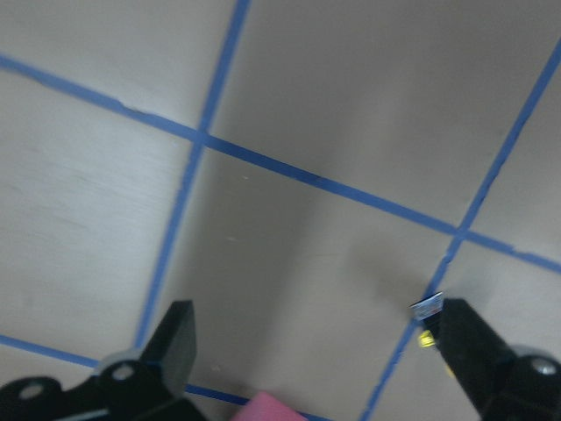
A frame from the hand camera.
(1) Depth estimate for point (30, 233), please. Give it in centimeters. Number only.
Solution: 34.1
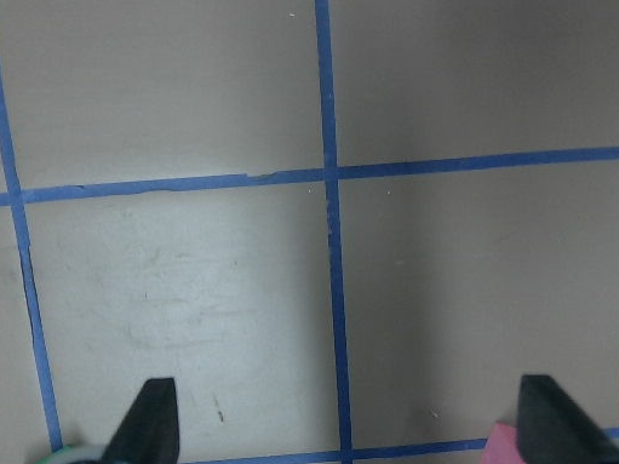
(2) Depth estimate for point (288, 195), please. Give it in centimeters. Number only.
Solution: 43.3
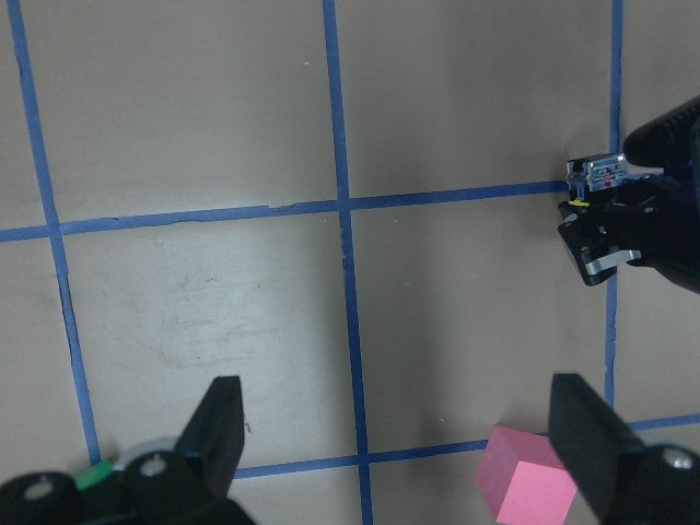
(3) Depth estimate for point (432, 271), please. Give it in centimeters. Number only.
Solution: 45.1
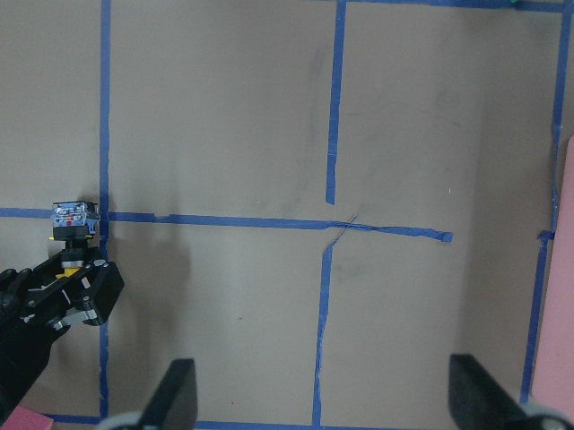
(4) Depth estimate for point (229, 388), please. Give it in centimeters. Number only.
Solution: 47.3
